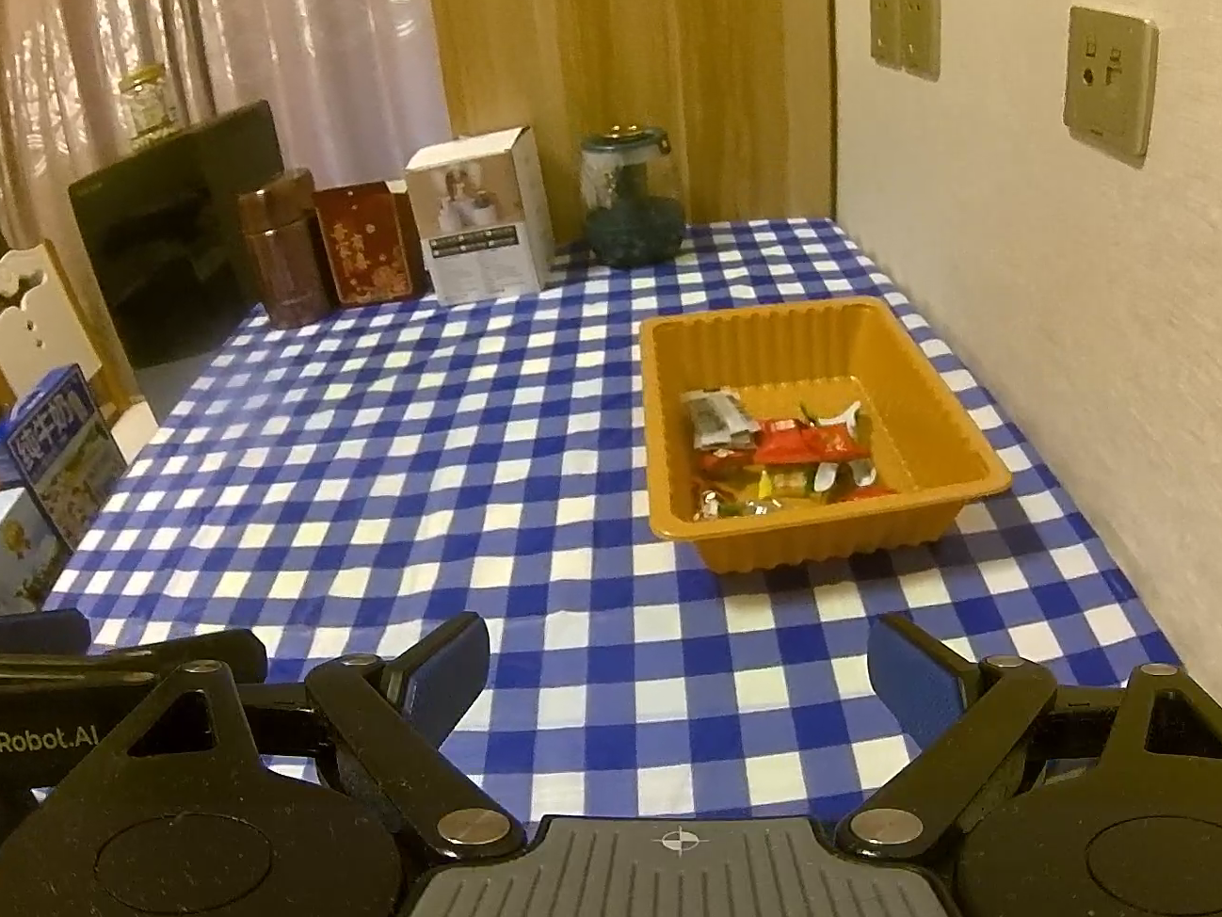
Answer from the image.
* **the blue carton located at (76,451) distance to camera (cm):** 85.5
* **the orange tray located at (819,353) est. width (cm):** 21.7
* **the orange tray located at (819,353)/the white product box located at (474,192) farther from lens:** white product box
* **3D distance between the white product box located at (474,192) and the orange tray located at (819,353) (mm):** 439
